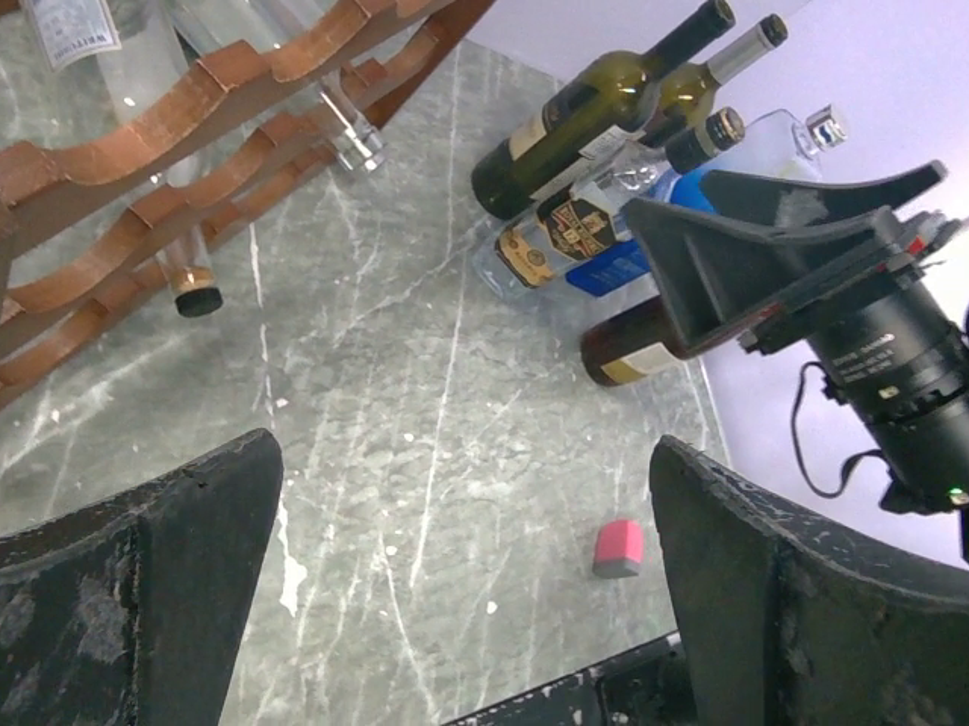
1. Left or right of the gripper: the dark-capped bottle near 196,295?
left
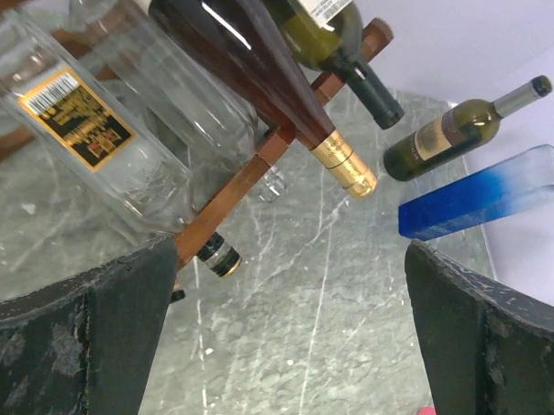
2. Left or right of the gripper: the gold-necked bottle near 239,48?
left
